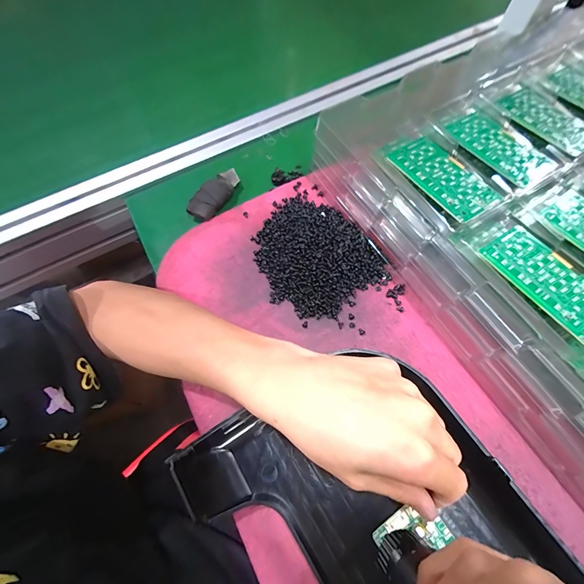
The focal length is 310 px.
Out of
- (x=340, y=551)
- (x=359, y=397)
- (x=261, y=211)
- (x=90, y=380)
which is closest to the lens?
(x=359, y=397)

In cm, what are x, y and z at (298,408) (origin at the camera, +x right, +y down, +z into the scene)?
(0.4, 6.8, 17.9)

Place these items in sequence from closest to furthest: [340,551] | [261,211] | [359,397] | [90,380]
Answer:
[359,397] → [340,551] → [90,380] → [261,211]

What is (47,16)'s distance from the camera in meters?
0.255

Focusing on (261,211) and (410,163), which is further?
(261,211)

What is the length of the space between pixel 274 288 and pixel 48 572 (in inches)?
10.55

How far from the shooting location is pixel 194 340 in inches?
8.53

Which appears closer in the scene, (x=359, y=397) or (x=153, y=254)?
(x=359, y=397)

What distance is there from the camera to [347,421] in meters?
0.171

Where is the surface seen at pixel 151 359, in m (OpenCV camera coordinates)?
(-0.107, 0.052, 0.235)

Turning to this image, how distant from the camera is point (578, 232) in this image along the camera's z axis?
252mm

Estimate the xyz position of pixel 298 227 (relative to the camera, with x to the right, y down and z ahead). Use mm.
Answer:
(7, -65, 311)

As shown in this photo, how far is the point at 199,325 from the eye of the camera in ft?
0.741

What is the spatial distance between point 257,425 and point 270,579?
100 mm

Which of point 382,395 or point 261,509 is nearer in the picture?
point 382,395

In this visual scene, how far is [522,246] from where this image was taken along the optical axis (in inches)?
9.73

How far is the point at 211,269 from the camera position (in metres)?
0.310

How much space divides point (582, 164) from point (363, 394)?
296mm

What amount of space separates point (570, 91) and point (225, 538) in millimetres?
623

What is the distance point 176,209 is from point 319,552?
0.360 metres

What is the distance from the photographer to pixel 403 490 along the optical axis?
0.191 metres

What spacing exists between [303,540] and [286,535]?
0.040ft

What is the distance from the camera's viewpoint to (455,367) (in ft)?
0.889
